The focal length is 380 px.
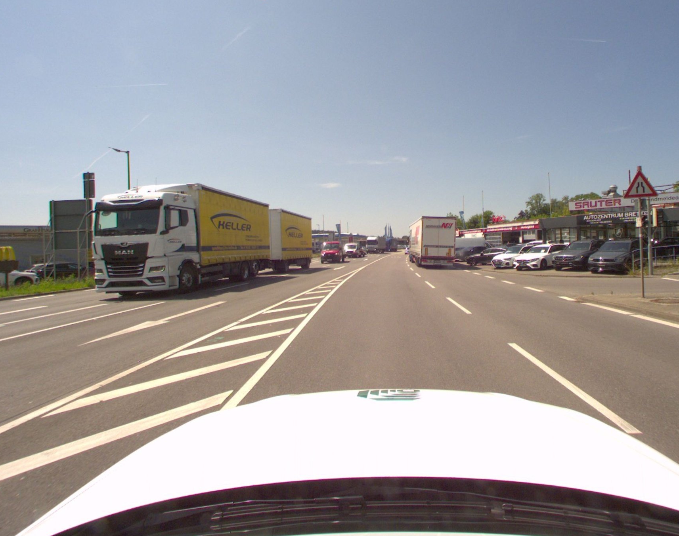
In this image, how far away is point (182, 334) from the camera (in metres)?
7.66

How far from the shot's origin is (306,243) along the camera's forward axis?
2988cm

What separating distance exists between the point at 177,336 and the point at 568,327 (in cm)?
731

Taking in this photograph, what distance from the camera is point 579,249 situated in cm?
2035

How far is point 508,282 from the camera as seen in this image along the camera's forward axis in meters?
16.3

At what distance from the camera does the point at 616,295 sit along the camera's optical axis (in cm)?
1052

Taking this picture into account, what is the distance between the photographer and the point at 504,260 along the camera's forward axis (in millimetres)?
24742

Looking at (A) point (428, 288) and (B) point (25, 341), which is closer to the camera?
(B) point (25, 341)

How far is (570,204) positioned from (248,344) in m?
27.9

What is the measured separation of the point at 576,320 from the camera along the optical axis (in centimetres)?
768

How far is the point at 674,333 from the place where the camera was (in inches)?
246

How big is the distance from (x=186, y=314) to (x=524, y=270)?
19.0 meters

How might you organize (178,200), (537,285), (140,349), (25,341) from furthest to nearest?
(537,285) > (178,200) > (25,341) > (140,349)

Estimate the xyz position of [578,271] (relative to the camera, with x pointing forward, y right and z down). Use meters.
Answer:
(19.47, 12.91, 0.22)

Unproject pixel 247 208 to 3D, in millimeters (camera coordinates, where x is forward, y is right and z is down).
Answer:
(19370, -4439, -2915)

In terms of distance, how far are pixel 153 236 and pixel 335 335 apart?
8762 mm

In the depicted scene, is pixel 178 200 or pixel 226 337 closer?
pixel 226 337

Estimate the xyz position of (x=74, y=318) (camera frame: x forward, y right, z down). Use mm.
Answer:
(10526, -6522, 1200)

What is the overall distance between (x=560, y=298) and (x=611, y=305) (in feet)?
6.04

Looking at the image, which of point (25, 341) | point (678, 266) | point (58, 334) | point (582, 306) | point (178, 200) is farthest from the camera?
point (678, 266)

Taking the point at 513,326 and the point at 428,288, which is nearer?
the point at 513,326

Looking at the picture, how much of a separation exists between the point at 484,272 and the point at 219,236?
16.2 metres

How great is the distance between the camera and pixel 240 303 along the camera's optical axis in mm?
11593
